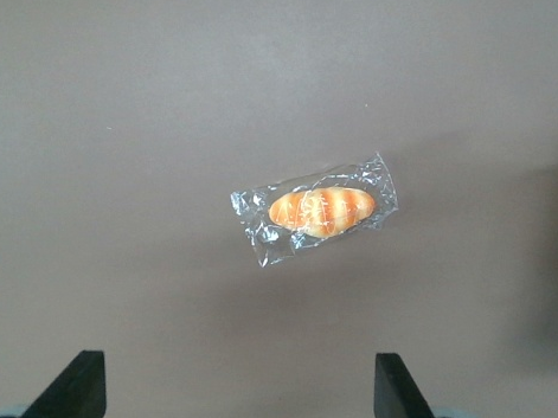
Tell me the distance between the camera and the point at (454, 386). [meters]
0.640 m.
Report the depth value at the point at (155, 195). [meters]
0.595 m.
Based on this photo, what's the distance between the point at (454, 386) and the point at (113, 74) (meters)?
0.614 m.
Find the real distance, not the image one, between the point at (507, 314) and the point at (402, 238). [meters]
0.179 m.
